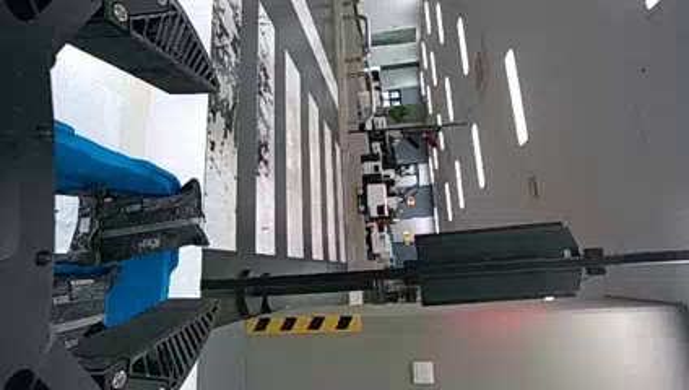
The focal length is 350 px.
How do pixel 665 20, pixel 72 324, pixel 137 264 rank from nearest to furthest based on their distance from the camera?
1. pixel 72 324
2. pixel 137 264
3. pixel 665 20

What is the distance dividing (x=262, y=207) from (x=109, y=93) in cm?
246.6

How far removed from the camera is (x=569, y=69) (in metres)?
3.18

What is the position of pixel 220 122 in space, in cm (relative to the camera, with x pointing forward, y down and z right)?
(228.8, -46.0, -84.4)

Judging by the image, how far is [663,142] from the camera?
2.11 metres

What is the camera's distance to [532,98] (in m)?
4.09

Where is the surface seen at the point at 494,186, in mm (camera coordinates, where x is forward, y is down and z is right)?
(6042, -126, 2483)

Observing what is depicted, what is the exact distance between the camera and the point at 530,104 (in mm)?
4179

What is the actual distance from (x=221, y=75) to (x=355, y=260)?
215.29 inches

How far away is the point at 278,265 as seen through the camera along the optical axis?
315.0 cm

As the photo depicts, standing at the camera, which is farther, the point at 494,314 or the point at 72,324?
the point at 494,314

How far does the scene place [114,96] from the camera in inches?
18.27

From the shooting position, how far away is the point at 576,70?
3.07 m

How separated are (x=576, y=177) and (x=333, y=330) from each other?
8.464 ft

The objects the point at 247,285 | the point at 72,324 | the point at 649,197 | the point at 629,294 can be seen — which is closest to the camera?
the point at 72,324

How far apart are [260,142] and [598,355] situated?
2730 mm

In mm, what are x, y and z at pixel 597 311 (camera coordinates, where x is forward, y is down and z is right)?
(2080, 702, 1470)

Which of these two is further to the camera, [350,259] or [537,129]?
[350,259]

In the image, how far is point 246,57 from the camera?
276.6 cm

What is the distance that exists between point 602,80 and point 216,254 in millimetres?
3063

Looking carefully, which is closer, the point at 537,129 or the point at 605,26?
the point at 605,26

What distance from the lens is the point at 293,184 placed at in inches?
146.70

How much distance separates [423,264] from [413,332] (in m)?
0.82
